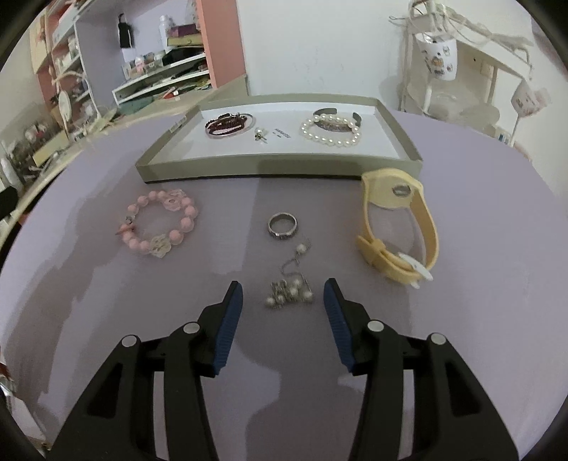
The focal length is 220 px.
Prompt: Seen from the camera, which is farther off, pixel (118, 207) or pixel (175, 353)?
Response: Pixel (118, 207).

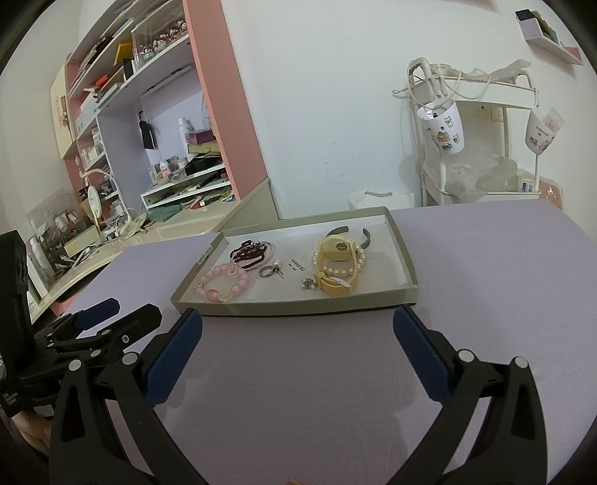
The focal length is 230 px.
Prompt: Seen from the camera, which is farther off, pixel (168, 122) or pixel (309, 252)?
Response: Pixel (168, 122).

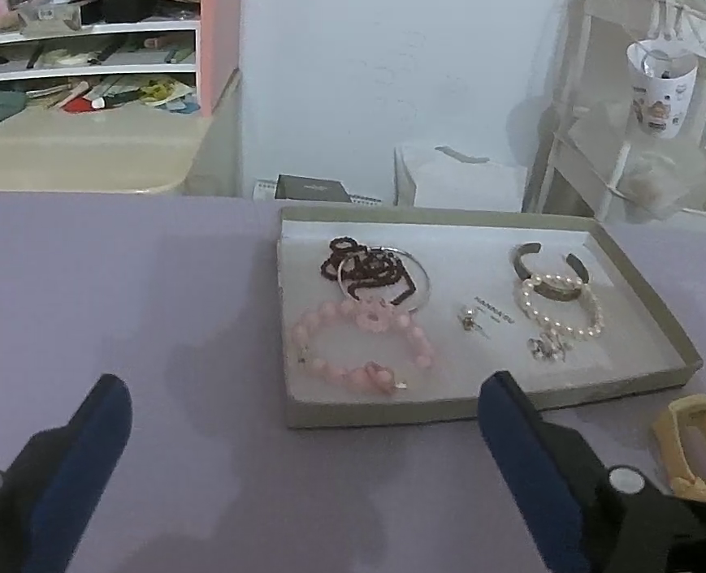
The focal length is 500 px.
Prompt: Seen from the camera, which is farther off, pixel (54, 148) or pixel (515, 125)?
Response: Pixel (515, 125).

